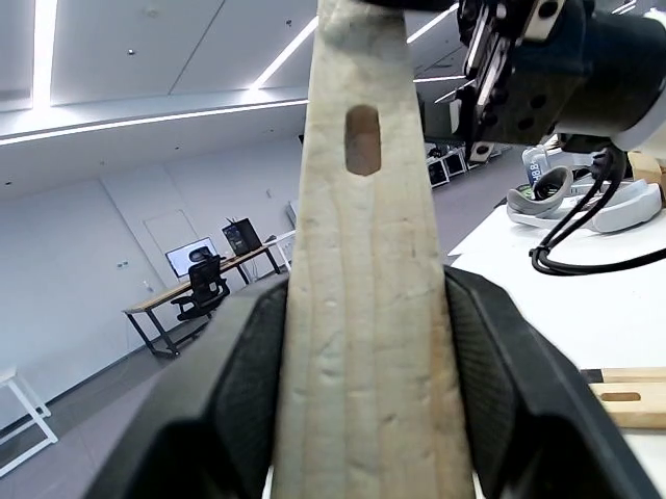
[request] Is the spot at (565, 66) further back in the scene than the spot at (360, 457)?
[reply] yes
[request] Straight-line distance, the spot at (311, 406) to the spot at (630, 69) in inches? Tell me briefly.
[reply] About 8.9 in apart.
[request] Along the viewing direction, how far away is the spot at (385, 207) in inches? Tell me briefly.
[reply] Depth: 3.4 in.
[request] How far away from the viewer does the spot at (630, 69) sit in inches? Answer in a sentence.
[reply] Its depth is about 6.3 in.
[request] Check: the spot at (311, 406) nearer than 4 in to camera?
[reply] yes
